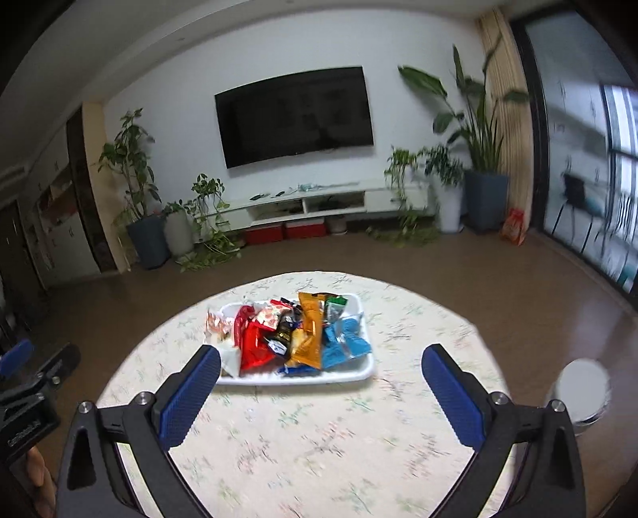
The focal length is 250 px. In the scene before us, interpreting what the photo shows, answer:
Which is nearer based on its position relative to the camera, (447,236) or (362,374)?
(362,374)

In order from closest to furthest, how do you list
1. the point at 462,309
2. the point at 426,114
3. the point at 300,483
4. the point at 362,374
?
the point at 300,483
the point at 362,374
the point at 462,309
the point at 426,114

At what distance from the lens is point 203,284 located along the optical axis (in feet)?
5.70

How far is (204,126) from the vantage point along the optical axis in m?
1.85

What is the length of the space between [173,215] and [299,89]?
155.6 cm

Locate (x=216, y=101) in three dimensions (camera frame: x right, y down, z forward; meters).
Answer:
(-0.904, -1.419, 1.718)

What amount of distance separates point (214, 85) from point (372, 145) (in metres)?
1.53

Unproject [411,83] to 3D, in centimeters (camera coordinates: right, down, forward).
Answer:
(79.4, -155.2, 163.0)

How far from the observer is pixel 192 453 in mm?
207

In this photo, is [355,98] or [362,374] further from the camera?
[355,98]

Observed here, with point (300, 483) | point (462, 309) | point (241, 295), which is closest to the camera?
point (300, 483)

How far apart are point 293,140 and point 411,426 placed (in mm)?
2091

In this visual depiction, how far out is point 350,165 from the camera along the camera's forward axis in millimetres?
2029

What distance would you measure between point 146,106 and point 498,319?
10.975 ft

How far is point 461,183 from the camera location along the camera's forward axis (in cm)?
185.2

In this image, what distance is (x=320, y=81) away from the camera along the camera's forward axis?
166.7 cm

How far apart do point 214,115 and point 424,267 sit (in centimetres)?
215.3

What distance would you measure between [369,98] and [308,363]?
7.024 feet

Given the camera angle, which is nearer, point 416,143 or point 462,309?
point 462,309

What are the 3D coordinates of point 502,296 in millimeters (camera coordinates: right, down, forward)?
(1076, 198, 1139)

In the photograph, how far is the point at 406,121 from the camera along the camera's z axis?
1814 mm

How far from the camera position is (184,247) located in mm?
2110

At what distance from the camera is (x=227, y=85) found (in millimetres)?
1683
